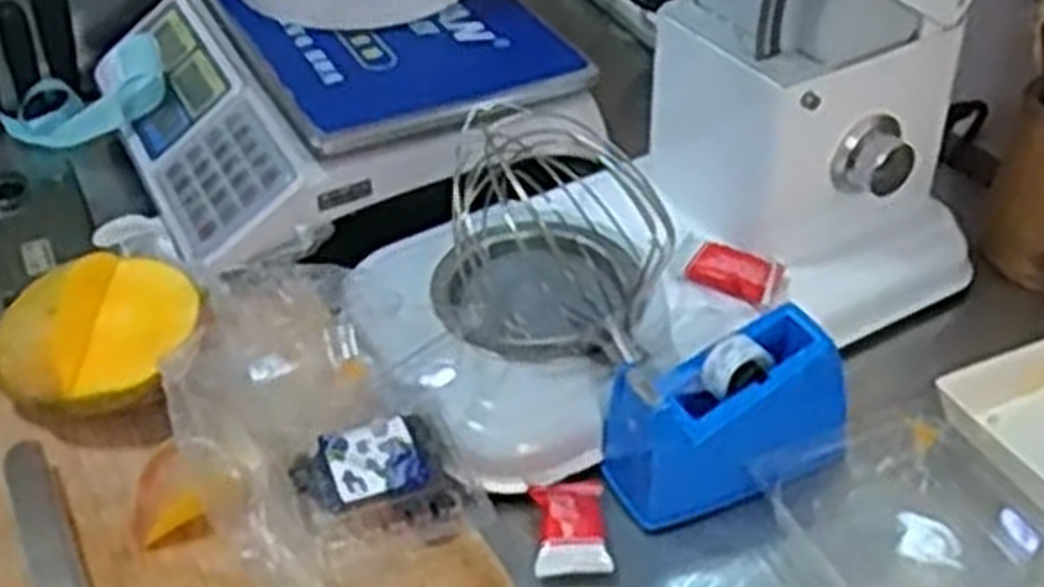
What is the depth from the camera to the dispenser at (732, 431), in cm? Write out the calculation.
Opposite edges: (602, 472), (844, 369)
Real size across the line of sight ≈ 15.3 cm
Size in the image = √((844 − 602)² + (472 − 369)²) = 263 px
Focal length ≈ 1260 px
Depth = focal length × real size ÷ size in the image = 1260 × 15.3 ÷ 263 = 73.3 cm
